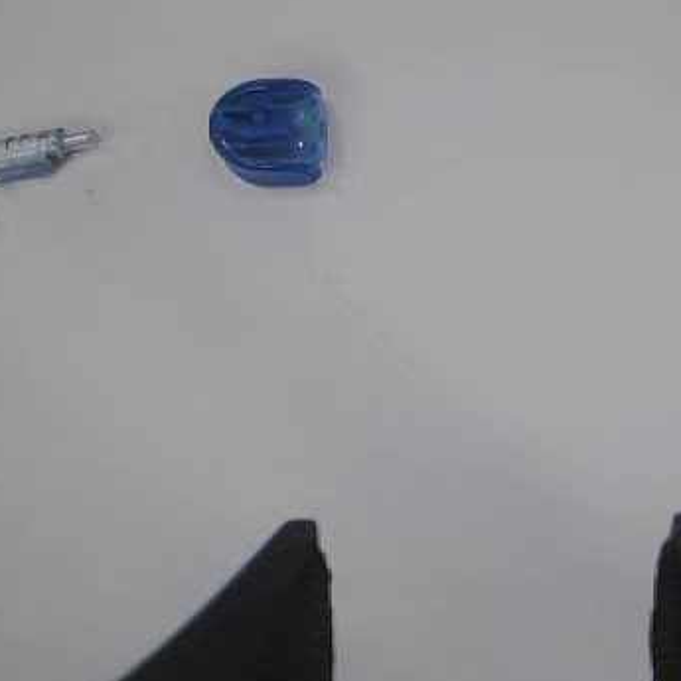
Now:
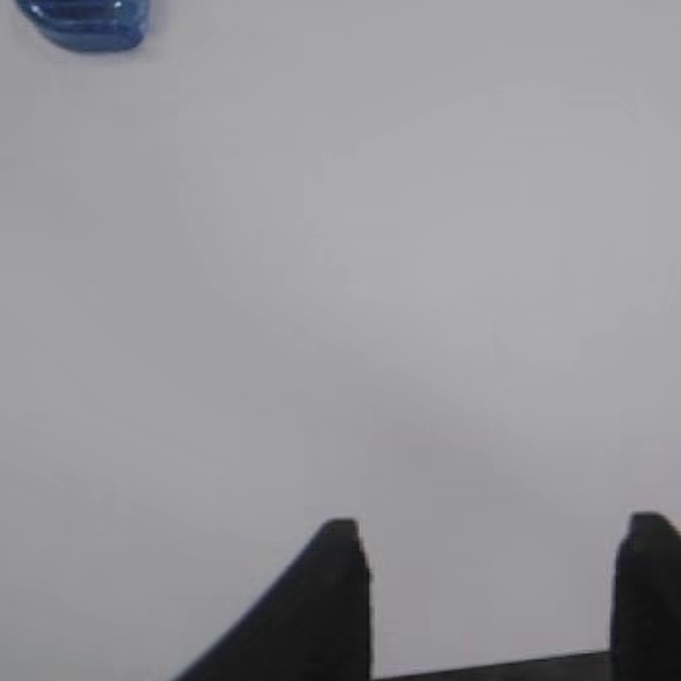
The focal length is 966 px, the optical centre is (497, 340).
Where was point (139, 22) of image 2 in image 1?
[318, 161]
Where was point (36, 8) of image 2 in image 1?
[229, 148]
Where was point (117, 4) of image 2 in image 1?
[299, 145]
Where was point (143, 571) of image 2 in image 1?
hidden
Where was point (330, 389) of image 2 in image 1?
[476, 506]
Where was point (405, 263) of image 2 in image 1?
[552, 385]
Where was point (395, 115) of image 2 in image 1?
[546, 244]
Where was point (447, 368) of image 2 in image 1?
[590, 489]
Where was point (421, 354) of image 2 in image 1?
[565, 474]
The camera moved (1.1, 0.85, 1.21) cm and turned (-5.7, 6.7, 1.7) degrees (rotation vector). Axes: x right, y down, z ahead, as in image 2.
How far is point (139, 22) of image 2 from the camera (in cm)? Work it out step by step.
Match in image 1: (318, 161)
Lens distortion: small
Corrected for the turn = (318, 161) rotated by (5.7, -6.7, -1.7) degrees = (185, 60)
Shift in x = 185 - 139 = 46 px
Pixels from centre = 185 - 497 = -312 px
Depth = (focal length * move right - pixels from centre * move ahead) / shift = (966 * 1.1 - (-312) * 1.21) / 46 = (1062.6 - (-377.52)) / 46 = 1440.12 / 46 = 31.3 cm
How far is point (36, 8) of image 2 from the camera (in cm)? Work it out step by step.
Match in image 1: (229, 148)
Lens distortion: small
Corrected for the turn = (229, 148) rotated by (5.7, -6.7, -1.7) degrees = (86, 46)
Shift in x = 86 - 36 = 50 px
Pixels from centre = 86 - 497 = -411 px
Depth = (focal length * move right - pixels from centre * move ahead) / shift = (966 * 1.1 - (-411) * 1.21) / 50 = (1062.6 - (-497.31)) / 50 = 1559.91 / 50 = 31.2 cm
